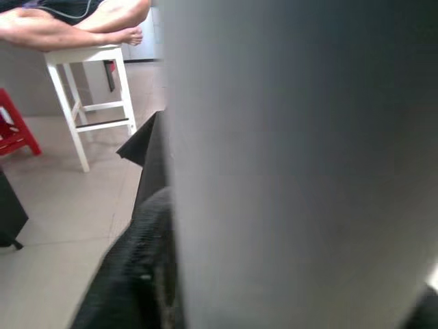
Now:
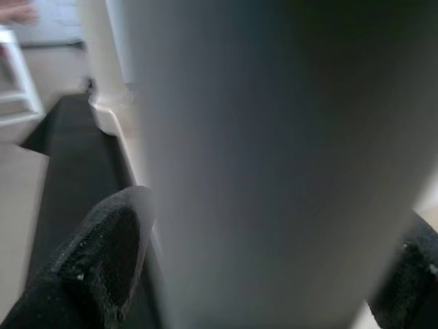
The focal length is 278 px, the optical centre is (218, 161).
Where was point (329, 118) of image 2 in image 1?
out of view
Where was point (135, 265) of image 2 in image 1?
on the gripper
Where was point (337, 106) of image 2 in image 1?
out of view
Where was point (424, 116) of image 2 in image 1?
out of view
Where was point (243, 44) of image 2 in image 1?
out of view
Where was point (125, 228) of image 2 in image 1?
on the gripper
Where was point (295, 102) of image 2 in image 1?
out of view
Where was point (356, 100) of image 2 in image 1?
out of view
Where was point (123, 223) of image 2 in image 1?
on the gripper
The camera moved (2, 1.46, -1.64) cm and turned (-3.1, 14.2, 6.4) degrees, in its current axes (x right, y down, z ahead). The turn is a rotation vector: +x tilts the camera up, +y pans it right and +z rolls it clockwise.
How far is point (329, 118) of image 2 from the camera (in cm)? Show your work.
Same point in image 1: out of view, so can't triangulate
Estimated depth ~ 6.3 cm
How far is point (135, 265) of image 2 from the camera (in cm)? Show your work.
Same point in image 1: it moves with the camera, so can't triangulate
Estimated depth ~ 8.8 cm
